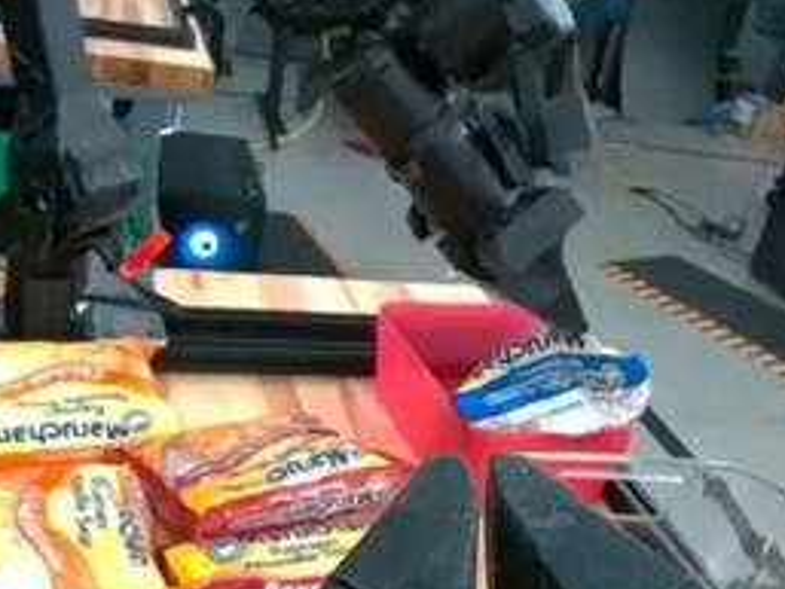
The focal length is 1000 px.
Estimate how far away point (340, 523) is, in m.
0.55
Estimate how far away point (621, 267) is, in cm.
375.6
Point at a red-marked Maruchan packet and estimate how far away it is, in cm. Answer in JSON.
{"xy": [248, 477], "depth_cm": 56.1}
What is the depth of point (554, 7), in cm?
51.1
